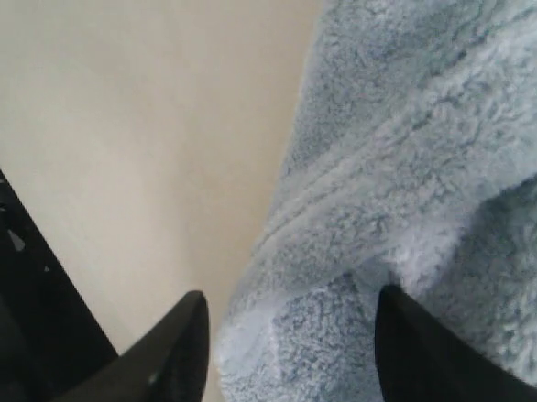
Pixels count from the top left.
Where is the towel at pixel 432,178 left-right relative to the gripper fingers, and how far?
Right by 28mm.
